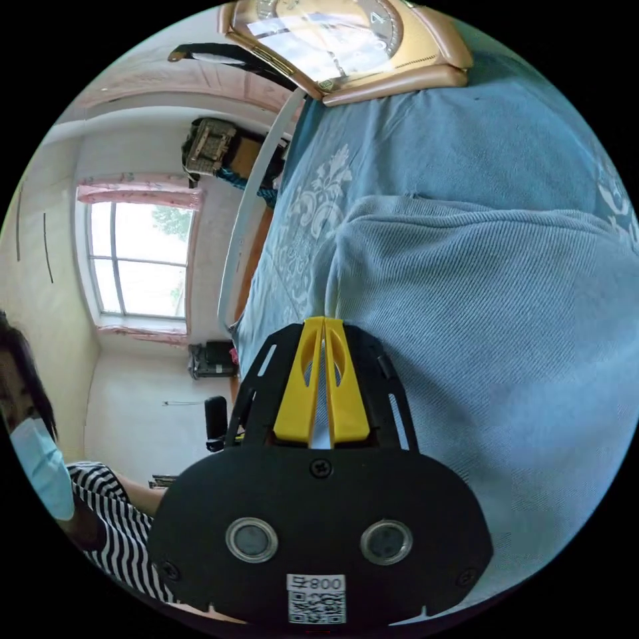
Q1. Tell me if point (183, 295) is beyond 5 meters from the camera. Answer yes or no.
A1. no

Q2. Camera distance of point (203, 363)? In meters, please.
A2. about 3.69 meters

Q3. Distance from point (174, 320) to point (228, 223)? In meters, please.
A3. about 2.42 meters

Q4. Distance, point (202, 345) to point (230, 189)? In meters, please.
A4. about 3.34 meters

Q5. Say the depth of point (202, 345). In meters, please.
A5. about 3.84 meters

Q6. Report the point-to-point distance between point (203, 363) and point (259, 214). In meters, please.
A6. about 3.29 meters

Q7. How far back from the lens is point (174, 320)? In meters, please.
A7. about 3.29 meters

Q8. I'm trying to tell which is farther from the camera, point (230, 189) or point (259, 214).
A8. point (259, 214)

